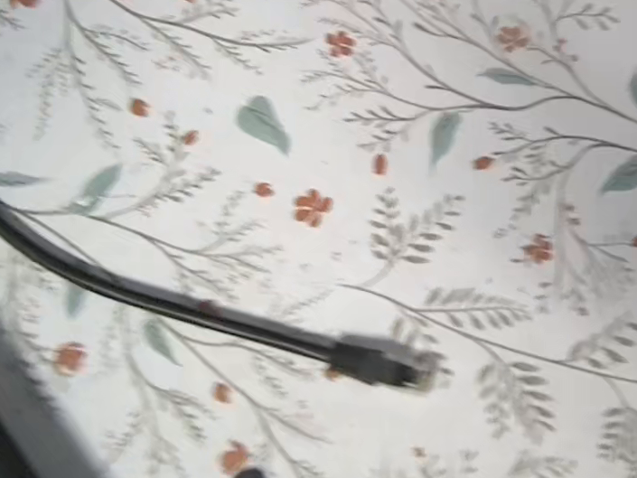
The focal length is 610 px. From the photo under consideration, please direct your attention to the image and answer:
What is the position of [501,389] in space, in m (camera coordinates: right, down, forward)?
(0.081, 0.062, 0.266)

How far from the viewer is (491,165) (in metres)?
0.29

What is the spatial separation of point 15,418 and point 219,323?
8.1 centimetres

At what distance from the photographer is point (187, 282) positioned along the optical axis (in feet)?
0.95

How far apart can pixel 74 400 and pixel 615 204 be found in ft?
0.81

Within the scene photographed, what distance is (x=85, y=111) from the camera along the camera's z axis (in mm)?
311

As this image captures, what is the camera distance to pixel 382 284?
0.28 metres

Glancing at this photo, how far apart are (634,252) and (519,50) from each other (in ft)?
0.37

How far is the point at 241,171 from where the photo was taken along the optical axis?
29.9 centimetres

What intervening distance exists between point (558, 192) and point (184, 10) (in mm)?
204

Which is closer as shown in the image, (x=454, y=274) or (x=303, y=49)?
(x=454, y=274)

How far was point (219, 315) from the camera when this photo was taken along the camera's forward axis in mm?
284

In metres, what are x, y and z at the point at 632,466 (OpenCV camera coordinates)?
(0.135, 0.093, 0.253)

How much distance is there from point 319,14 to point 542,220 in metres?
0.15

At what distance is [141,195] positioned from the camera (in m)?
0.30

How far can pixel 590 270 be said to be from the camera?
271 millimetres

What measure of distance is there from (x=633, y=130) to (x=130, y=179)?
24.3 centimetres

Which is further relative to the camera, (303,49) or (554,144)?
(303,49)

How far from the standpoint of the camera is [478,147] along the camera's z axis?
28.9cm

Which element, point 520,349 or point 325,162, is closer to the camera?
point 520,349

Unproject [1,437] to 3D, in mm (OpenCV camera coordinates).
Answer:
(-113, 67, 277)
